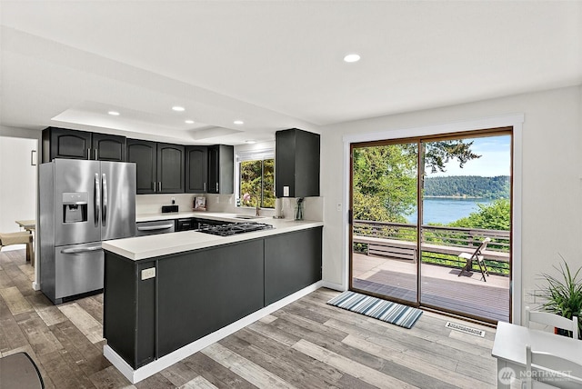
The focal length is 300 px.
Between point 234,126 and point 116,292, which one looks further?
point 234,126

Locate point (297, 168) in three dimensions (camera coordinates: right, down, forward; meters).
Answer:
(0.09, -0.35, 4.10)

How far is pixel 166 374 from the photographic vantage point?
2.37 meters

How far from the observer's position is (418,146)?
3680mm

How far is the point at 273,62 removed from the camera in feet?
7.29

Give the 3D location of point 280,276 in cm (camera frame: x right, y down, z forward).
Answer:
(-13, 101, 368)

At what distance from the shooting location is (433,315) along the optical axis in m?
3.49

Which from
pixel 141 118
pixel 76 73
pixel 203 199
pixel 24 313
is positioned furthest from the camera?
pixel 203 199

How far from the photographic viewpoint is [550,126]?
2.80m

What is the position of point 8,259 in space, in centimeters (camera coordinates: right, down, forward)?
(-548, 126, 583)

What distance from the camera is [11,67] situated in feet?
6.61

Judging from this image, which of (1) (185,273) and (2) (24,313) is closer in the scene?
(1) (185,273)

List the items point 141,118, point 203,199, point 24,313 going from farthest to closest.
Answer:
point 203,199 → point 141,118 → point 24,313

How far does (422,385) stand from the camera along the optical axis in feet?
7.34

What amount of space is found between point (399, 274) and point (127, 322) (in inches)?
141

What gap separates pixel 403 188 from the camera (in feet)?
12.6

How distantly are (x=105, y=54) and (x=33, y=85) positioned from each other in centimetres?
78

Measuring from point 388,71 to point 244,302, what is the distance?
260 cm

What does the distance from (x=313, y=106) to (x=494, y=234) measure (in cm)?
249

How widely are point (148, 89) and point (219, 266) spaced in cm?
169

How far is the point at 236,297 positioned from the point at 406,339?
5.69 feet

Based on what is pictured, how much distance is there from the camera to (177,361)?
2.53 m

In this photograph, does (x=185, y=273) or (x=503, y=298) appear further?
(x=503, y=298)
